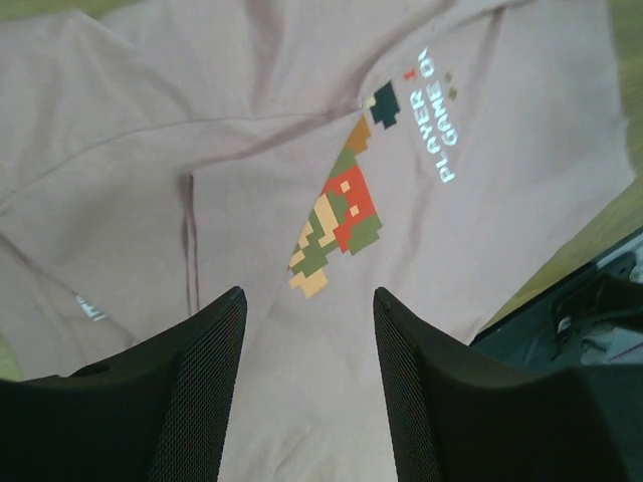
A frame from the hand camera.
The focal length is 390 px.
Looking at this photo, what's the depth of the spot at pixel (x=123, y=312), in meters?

about 0.220 meters

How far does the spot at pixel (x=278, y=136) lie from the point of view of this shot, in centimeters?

about 25.4 centimeters

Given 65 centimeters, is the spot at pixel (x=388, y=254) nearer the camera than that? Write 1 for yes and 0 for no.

1

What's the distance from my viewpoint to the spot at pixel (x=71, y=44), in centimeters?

about 19.1 centimeters

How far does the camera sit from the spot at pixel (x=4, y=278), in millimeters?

about 191 millimeters

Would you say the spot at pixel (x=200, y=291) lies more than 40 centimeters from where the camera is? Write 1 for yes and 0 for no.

0

